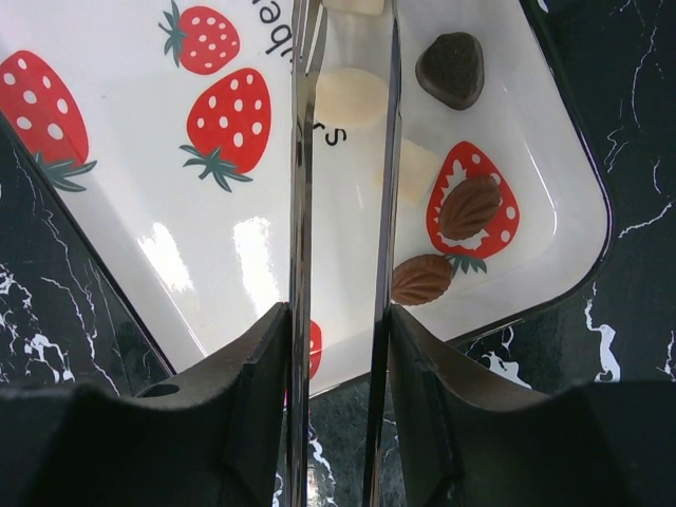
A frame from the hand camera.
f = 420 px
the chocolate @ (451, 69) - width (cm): 3.1
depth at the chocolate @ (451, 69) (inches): 7.3
